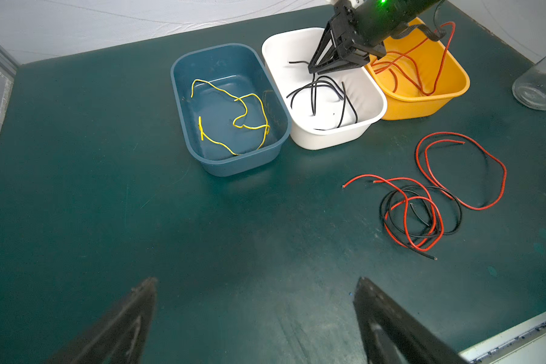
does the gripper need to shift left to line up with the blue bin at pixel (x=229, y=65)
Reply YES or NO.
YES
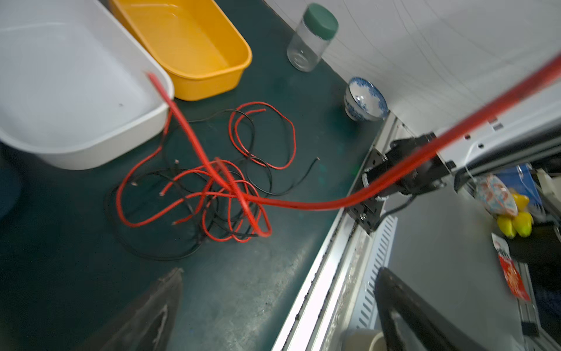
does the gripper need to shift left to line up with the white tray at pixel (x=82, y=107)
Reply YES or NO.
YES
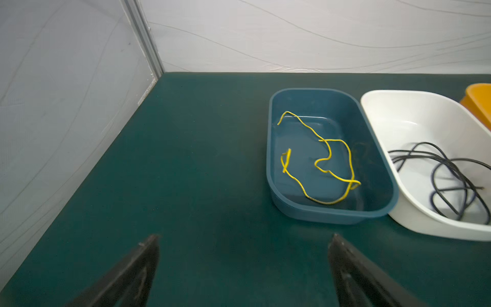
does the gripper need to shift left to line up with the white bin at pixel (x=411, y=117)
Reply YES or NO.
NO
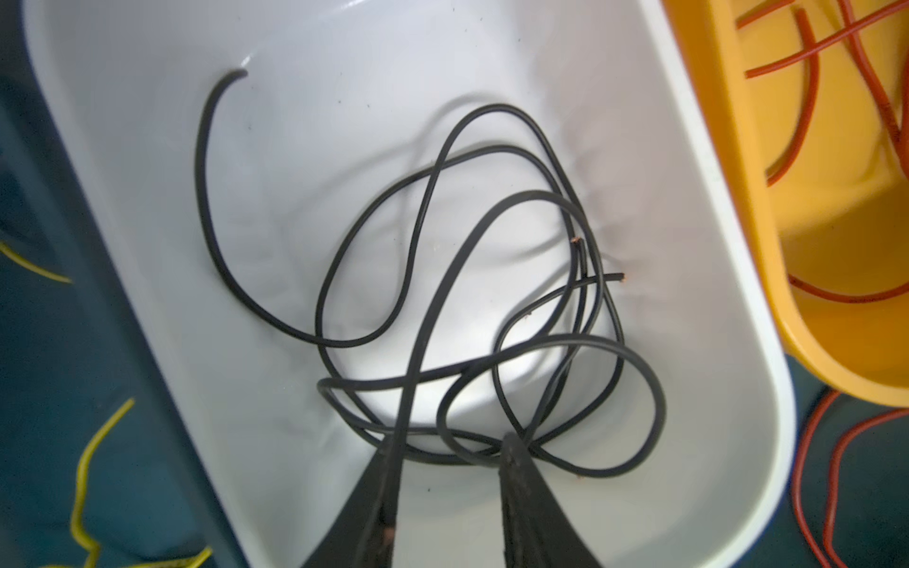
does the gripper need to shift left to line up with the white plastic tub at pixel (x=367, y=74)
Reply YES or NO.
YES
